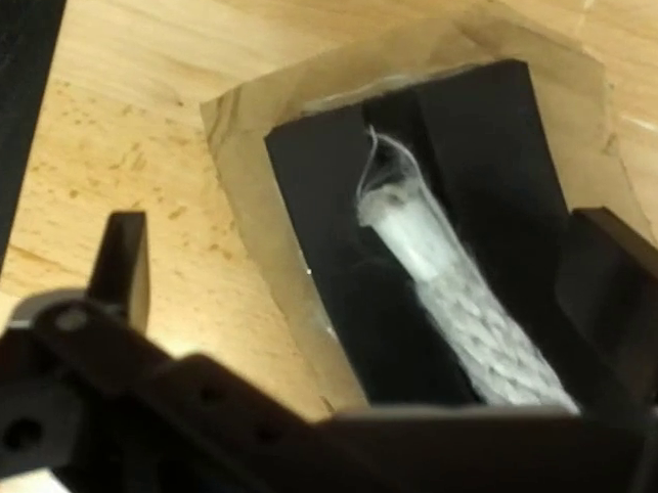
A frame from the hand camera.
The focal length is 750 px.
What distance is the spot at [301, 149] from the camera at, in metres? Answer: 0.185
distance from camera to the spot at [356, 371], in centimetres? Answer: 19.3
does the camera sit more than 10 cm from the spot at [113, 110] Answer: Yes.
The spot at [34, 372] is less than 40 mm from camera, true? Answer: No.
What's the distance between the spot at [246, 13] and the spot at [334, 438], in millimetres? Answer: 184
